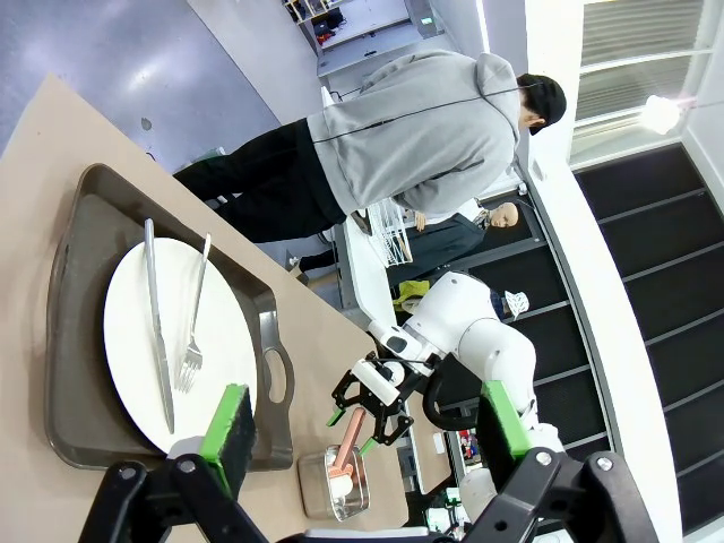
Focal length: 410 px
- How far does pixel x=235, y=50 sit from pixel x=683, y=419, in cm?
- 503.9cm
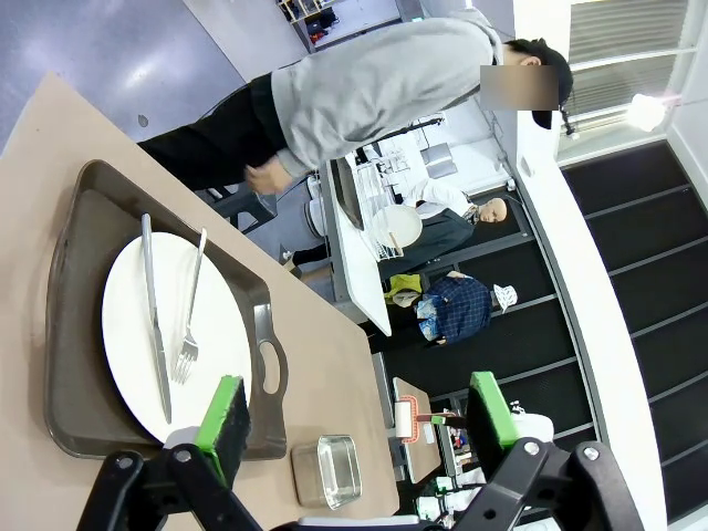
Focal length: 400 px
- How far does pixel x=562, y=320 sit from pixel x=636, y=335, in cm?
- 82.1cm
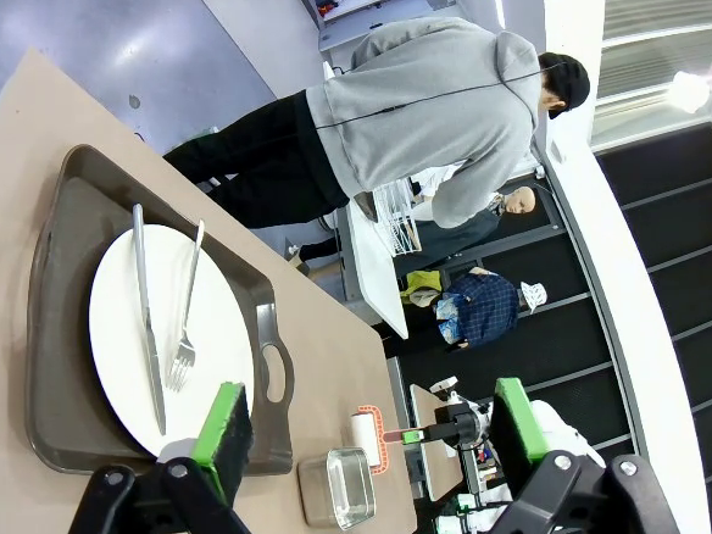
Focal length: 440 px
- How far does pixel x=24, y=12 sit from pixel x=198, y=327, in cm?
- 157.8cm
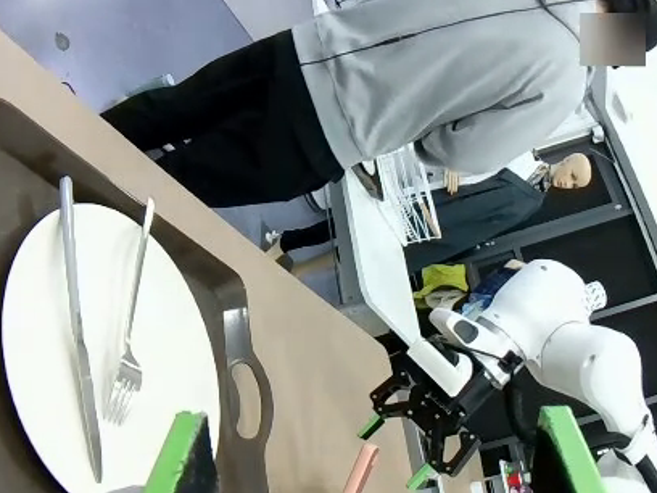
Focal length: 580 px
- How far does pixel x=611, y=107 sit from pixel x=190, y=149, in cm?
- 367.5cm
